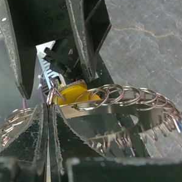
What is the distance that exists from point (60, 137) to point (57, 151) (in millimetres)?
12

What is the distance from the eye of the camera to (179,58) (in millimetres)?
613

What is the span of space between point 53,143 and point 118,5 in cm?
67.2

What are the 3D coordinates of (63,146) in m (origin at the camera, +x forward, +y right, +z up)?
(0.089, -0.009, -0.018)

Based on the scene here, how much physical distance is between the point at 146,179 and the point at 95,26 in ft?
0.59

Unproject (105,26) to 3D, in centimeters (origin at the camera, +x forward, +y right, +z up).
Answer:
(20.7, 1.1, 5.0)

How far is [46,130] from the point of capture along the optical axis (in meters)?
0.10

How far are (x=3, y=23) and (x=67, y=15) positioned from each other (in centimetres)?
6.3

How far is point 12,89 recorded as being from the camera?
2.351 ft

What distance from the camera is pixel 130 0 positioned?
0.71 meters

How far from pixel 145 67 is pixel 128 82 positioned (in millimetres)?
53

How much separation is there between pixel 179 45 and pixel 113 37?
0.511 ft

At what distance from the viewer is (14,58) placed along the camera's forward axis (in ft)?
0.52

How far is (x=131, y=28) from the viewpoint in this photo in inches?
26.60

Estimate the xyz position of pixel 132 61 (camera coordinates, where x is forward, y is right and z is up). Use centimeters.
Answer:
(64.5, 9.5, 7.1)

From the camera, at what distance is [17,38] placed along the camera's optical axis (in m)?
0.17

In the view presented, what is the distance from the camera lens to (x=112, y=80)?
2.107 feet

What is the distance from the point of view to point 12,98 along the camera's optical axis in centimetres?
70.6
